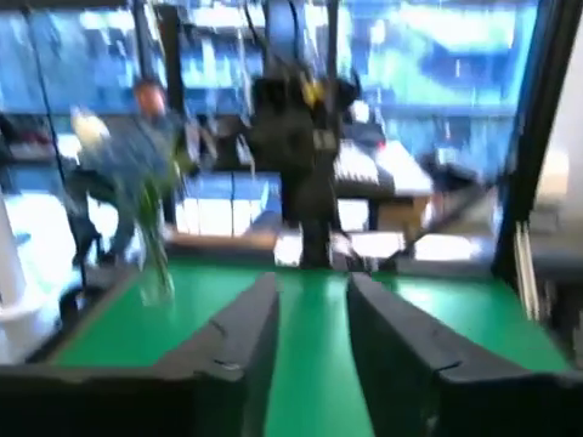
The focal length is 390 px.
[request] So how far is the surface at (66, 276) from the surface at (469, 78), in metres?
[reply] Approximately 3.33 m.
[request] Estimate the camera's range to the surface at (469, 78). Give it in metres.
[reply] About 3.22 m.
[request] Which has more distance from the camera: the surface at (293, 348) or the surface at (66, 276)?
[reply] The surface at (66, 276) sits farther back.
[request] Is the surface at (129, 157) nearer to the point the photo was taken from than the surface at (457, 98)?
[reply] Yes.
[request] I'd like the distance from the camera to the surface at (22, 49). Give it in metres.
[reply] The surface at (22, 49) sits about 3.17 m away.
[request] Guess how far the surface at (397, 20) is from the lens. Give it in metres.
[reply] 3.14 m, roughly.
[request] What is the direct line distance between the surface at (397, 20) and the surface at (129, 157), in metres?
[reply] I get 3.17 m.
